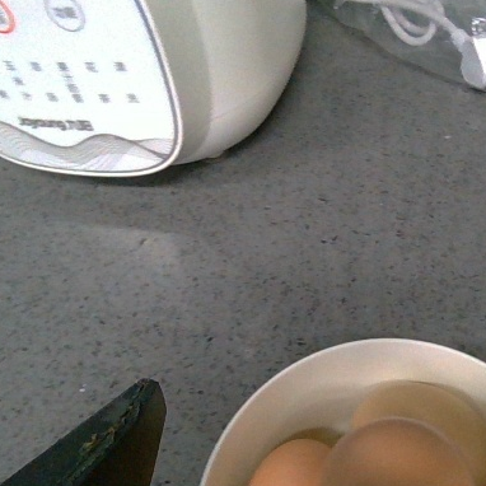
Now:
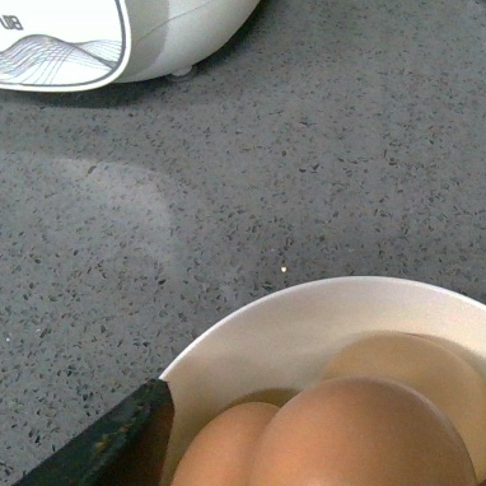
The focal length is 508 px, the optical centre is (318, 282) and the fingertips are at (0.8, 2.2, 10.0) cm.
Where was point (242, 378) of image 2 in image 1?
[291, 420]
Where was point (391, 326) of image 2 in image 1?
[408, 377]
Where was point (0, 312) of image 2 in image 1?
[74, 366]
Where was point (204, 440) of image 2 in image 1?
[266, 470]
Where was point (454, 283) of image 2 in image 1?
[455, 337]
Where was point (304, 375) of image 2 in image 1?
[339, 417]
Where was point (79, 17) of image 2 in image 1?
[141, 121]
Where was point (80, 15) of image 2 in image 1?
[142, 120]
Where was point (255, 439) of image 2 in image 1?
[308, 468]
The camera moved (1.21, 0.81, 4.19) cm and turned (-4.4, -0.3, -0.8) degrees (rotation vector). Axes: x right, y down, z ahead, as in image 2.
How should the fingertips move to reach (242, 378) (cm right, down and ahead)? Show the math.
Match in image 1: (291, 420)
Lens distortion: small
Corrected for the turn = (291, 420) rotated by (4.4, 0.3, 0.8) degrees = (292, 378)
Shift in x = 292 − 242 = 50 px
Pixels from centre = 292 − 318 = -26 px
Depth = (focal length × move right − pixels from centre × move ahead) ÷ shift = (508 × 1.21 − (-26) × 4.19) ÷ 50 = (614.68 − (-108.94)) ÷ 50 = 723.62 ÷ 50 = 14.5 cm
Right of the camera = (x − centre x) × depth ÷ focal length = (242 − 318) × 14.5 ÷ 508 = -2.2 cm
Down from the camera = (y − centre y) × depth ÷ focal length = (378 − 282) × 14.5 ÷ 508 = 2.7 cm
From the fingertips = (right, down, depth) − fingertips = (-2.2, 2.7, 14.5) − (0.8, 2.2, 10.0) = (-3.0, 0.5, 4.5) cm
Between the fingers? no
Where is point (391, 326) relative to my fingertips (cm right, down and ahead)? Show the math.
Match in image 1: (408, 377)
Lens distortion: small
Corrected for the turn = (408, 377) rotated by (4.4, 0.3, 0.8) degrees = (409, 338)
Shift in x = 409 − 391 = 18 px
Pixels from centre = 409 − 318 = 91 px
Depth = (focal length × move right − pixels from centre × move ahead) ÷ shift = (508 × 1.21 − 91 × 4.19) ÷ 18 = (614.68 − 381.29) ÷ 18 = 233.39 ÷ 18 = 13.0 cm
Right of the camera = (x − centre x) × depth ÷ focal length = (391 − 318) × 13.0 ÷ 508 = 1.9 cm
Down from the camera = (y − centre y) × depth ÷ focal length = (326 − 282) × 13.0 ÷ 508 = 1.1 cm
From the fingertips = (right, down, depth) − fingertips = (1.9, 1.1, 13.0) − (0.8, 2.2, 10.0) = (1.1, -1.1, 3.0) cm
Between the fingers? no
